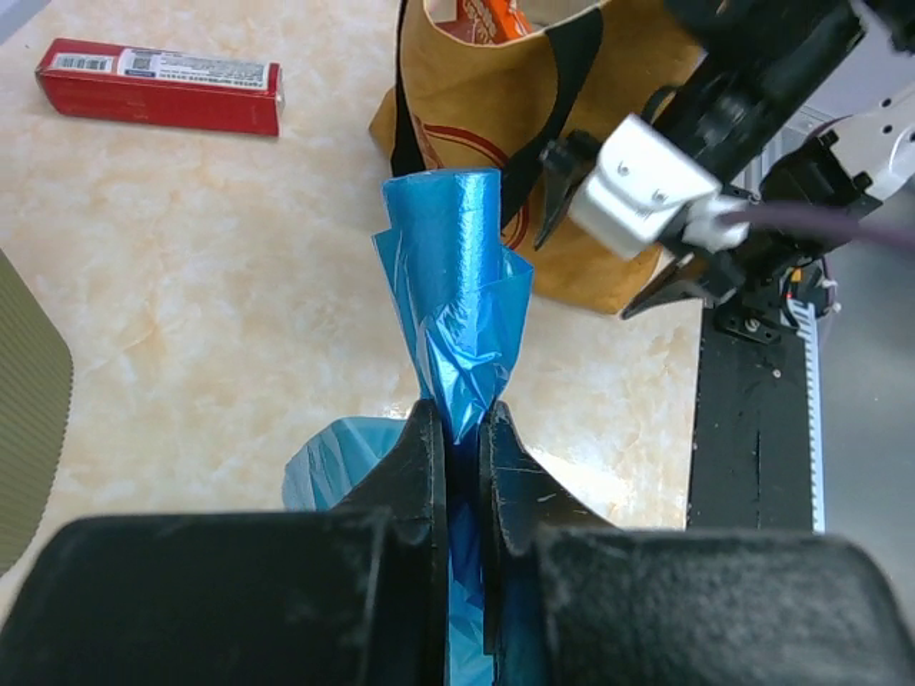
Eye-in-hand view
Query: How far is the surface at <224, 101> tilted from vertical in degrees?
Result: about 10°
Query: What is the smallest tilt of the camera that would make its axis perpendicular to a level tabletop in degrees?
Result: about 29°
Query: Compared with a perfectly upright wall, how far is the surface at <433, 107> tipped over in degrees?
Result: about 3°
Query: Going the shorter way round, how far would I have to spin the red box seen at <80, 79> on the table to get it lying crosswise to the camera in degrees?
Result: about 3°
